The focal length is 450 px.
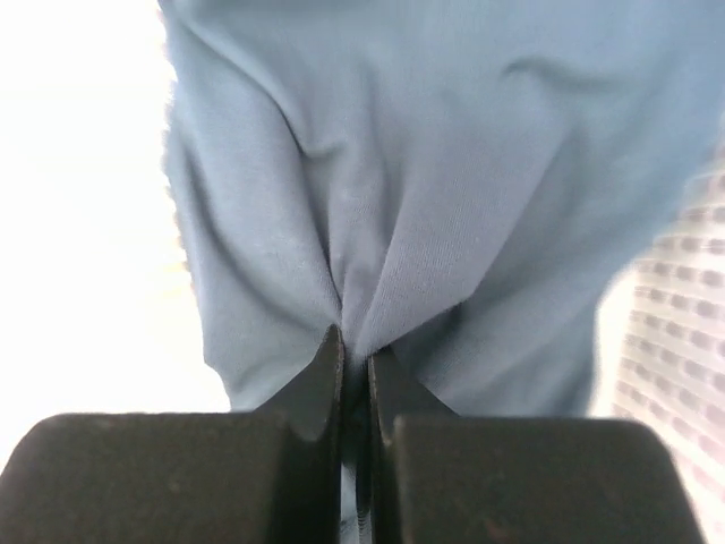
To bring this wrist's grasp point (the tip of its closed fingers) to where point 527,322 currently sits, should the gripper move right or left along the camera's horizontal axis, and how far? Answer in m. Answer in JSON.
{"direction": "right", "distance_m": 0.062}

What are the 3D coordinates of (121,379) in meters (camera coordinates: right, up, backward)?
(-0.126, -0.053, -0.231)

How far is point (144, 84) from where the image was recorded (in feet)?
0.689

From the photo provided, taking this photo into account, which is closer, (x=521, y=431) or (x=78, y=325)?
(x=521, y=431)

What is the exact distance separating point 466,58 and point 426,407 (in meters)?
0.131

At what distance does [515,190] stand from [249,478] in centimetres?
14.8

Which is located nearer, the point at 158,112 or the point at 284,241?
the point at 284,241

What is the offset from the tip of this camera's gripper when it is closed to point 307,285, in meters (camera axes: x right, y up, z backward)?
(-0.018, 0.016, -0.011)

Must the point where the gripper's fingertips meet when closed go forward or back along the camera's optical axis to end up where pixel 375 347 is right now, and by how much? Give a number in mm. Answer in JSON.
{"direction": "back", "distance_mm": 28}

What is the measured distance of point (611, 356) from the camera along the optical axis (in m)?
0.201

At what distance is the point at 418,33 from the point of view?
6.28 inches

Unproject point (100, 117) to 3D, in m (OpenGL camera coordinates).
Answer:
(-0.127, 0.077, -0.213)

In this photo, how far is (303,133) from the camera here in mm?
162

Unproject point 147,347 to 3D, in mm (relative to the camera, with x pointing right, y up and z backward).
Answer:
(-111, -36, -228)

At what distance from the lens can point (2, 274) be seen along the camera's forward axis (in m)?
0.228

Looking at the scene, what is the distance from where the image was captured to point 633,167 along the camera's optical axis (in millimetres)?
162

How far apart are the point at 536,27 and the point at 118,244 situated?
20.8cm

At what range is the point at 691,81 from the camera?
15.5cm

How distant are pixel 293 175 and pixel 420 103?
0.053 meters

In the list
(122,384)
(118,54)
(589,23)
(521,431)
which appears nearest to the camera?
(521,431)

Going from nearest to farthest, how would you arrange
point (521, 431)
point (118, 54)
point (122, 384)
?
1. point (521, 431)
2. point (118, 54)
3. point (122, 384)

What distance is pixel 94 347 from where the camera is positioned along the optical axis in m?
0.230

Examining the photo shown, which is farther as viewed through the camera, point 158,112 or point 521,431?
point 158,112

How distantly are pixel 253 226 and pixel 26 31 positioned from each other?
16.1 centimetres

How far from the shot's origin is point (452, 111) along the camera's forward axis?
0.160 meters

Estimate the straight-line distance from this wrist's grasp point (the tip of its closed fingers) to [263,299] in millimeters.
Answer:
44

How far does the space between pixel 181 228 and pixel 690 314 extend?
0.668ft
